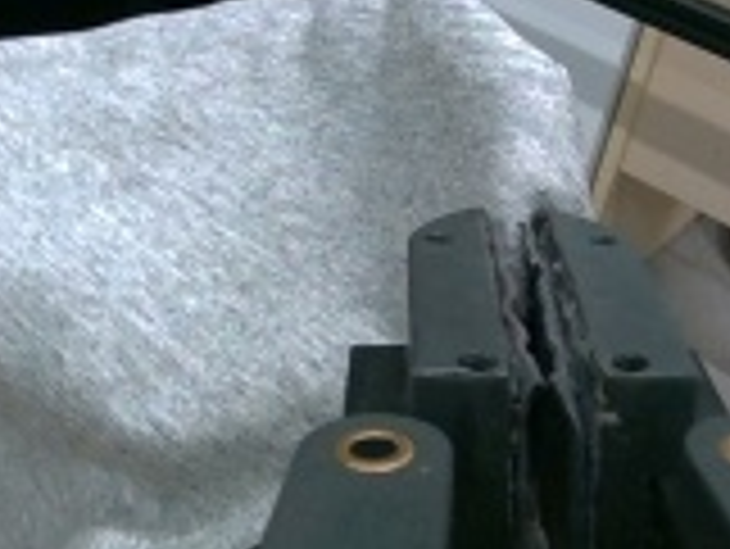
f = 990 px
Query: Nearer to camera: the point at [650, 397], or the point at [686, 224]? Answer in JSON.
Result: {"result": "point at [650, 397]"}
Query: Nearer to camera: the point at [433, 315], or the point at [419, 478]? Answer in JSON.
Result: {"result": "point at [419, 478]"}
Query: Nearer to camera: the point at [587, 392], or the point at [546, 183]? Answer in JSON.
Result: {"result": "point at [587, 392]"}
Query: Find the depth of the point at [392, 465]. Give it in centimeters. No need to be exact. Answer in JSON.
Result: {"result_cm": 7}
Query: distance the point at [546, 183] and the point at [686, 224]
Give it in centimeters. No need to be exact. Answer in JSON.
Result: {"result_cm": 193}
